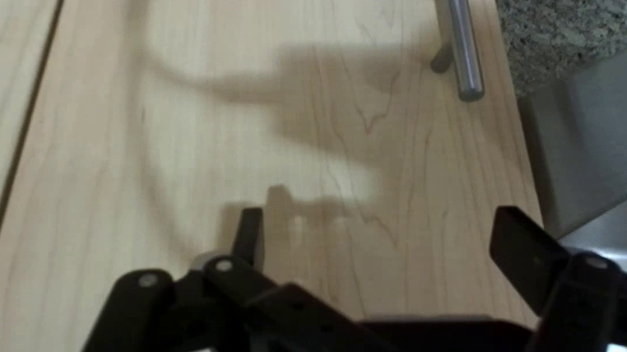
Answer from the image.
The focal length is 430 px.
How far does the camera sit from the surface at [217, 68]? 8.5 in
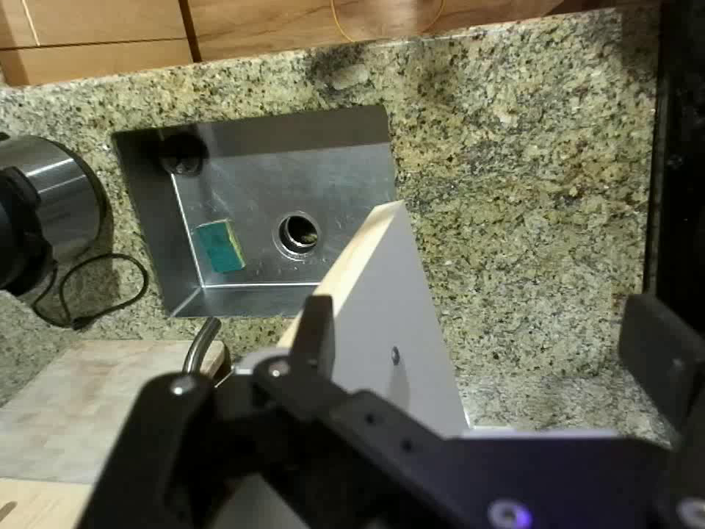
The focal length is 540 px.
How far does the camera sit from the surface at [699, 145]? 28.7 in
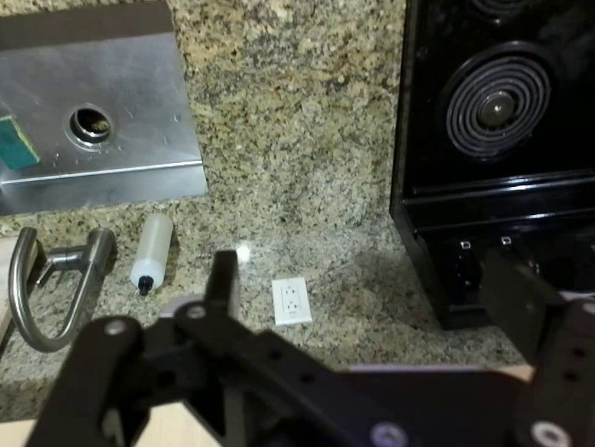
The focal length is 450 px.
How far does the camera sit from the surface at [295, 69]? 32.7 in
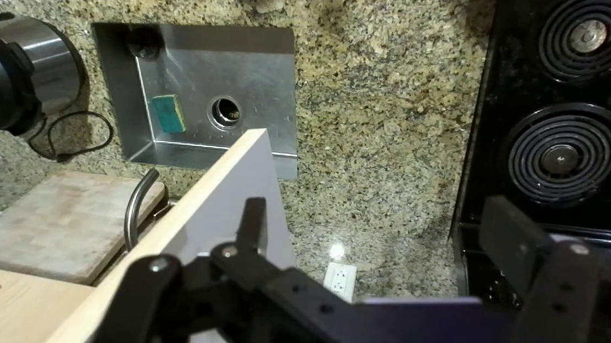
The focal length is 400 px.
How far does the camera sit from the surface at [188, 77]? 45.6 in
